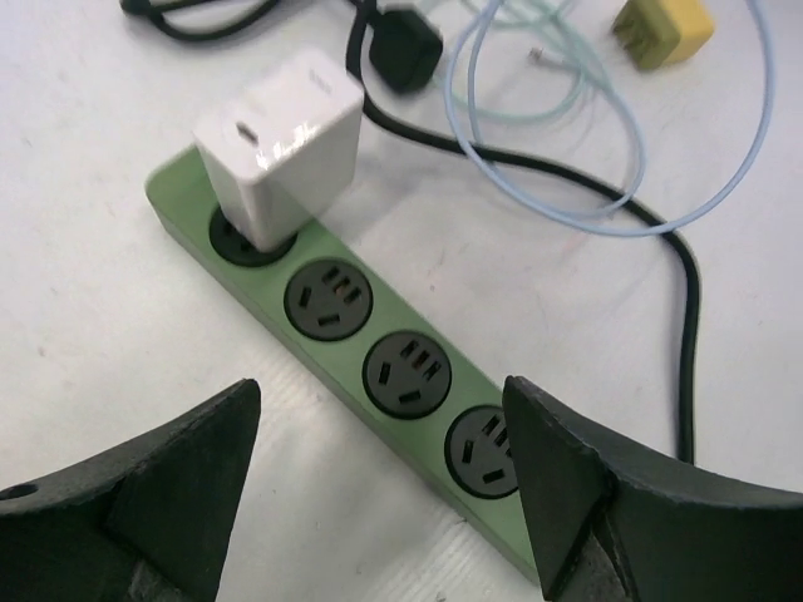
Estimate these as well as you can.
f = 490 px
Query: Starting at the socket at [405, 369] in the picture, which horizontal direction leads away from the yellow-looking adapter, right or left?
1. right 2. left
Result: 2. left
Query: Excluding the object nearer the left edge of the view, which one remains, the socket or the yellow-looking adapter?
1. the socket 2. the yellow-looking adapter
Result: 2. the yellow-looking adapter
Query: If y increases upward from the bottom of the image, is the y of the socket minus the y of the yellow-looking adapter positive or negative?
1. positive 2. negative
Result: 2. negative
Query: If a flash went off at the camera, which object would its light reach last, the yellow-looking adapter or the socket?
1. the yellow-looking adapter 2. the socket
Result: 1. the yellow-looking adapter
